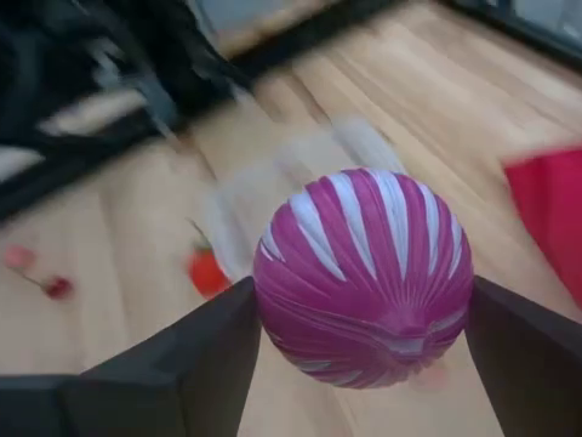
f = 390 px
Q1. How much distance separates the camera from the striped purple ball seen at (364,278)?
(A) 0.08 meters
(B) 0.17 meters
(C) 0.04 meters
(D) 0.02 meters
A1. A

